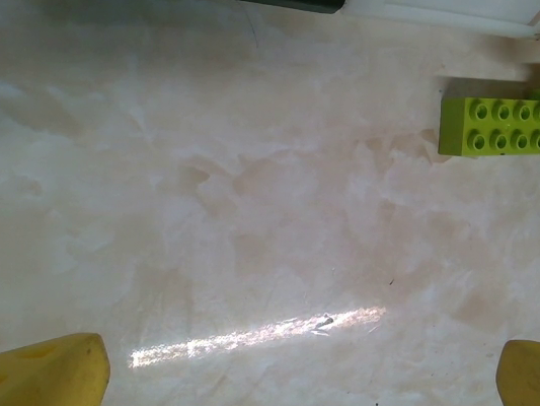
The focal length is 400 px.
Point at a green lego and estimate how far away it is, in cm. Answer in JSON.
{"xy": [476, 126], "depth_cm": 21.8}
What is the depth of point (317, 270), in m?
0.219
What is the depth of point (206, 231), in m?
0.193
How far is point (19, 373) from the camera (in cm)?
7.1
